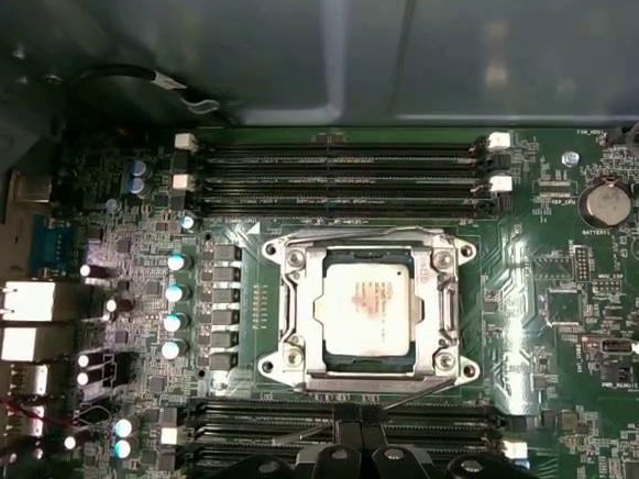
The range from the camera to the spot at (626, 202) is 20.0cm.
The straight-line distance between the spot at (576, 81) and the spot at (591, 357) is 12.4cm.
The straight-line distance between the spot at (53, 346) and the spot at (626, 202) is 27.4cm.
Between the spot at (23, 421) and the spot at (592, 70), the distance is 28.2cm.
